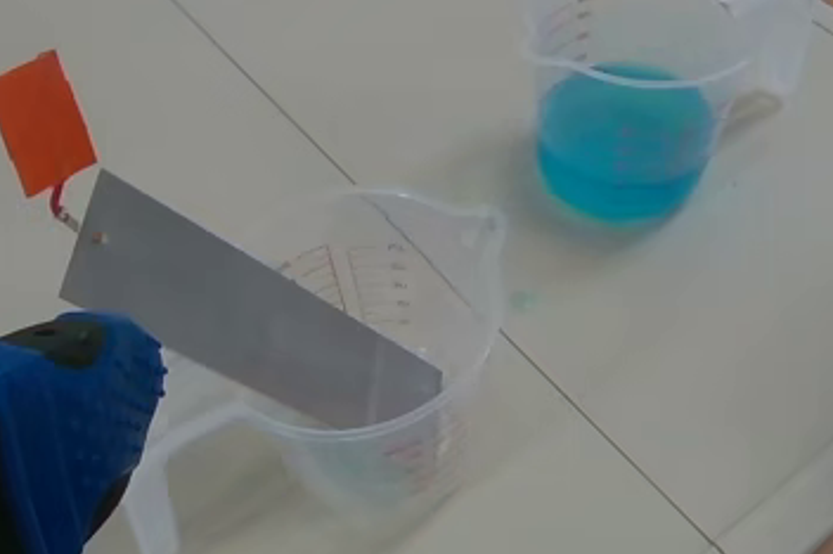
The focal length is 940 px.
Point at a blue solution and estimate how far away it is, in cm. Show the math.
Location: (625, 152)
Endpoints: (537, 139), (706, 162)
Size in pixels = sqrt((706 - 537)^2 + (162 - 139)^2) = 171 px
True size ≈ 7.4 cm
Depth = focal length * true size / size in pixels = 940 * 7.4 / 171 = 40.7 cm
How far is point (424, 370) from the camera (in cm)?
36.0
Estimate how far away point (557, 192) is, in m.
0.416
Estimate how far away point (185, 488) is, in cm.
35.1
